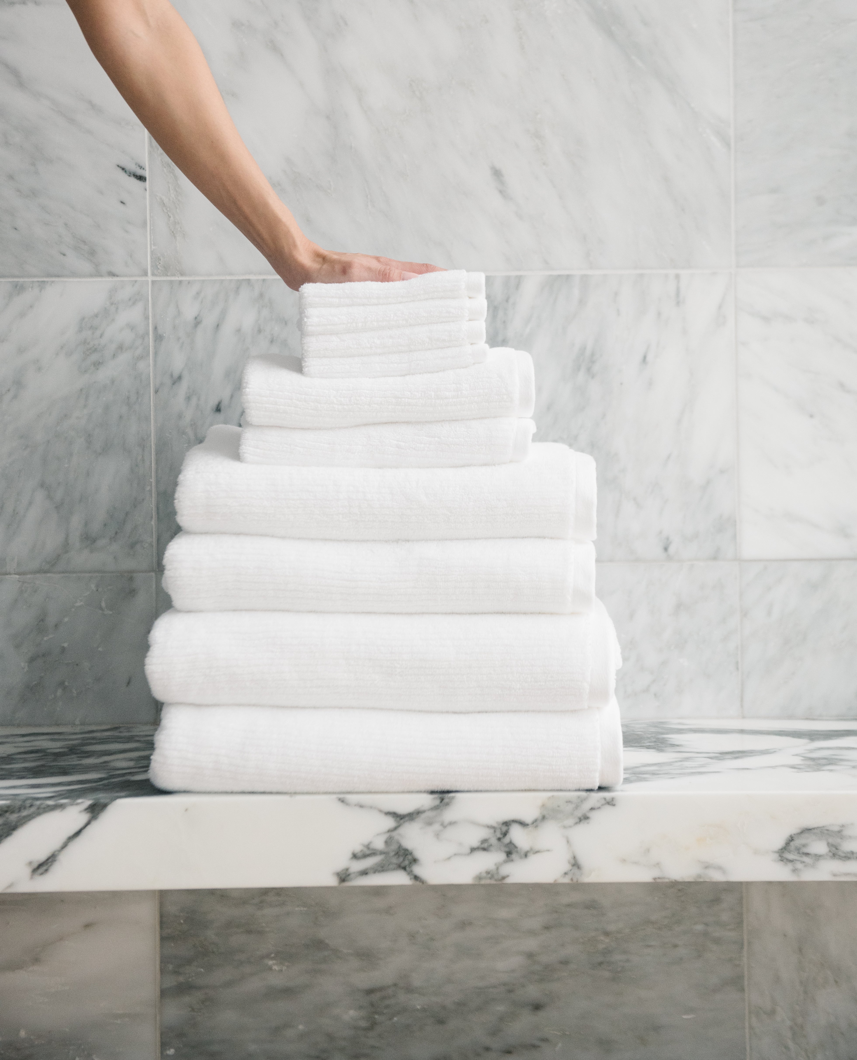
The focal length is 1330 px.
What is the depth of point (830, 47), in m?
1.604
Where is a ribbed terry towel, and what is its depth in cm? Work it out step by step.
Position in the image: (385, 750)
Edge pixels: (156, 750), (620, 750)
Apparent span = 620 - 156 = 464 px
True span ≈ 40.8 cm
Depth = focal length · true span / apparent span = 1330 · 40.8 / 464 = 116.9 cm
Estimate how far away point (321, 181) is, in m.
1.611
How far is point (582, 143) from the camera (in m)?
1.608
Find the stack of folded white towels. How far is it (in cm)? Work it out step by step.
Position in the image: (384, 568)
Edge pixels: (375, 789), (401, 284)
Apparent span = √((401 - 375)² + (789 - 284)²) = 506 px
True span ≈ 45.3 cm
Depth = focal length · true span / apparent span = 1330 · 45.3 / 506 = 119.1 cm
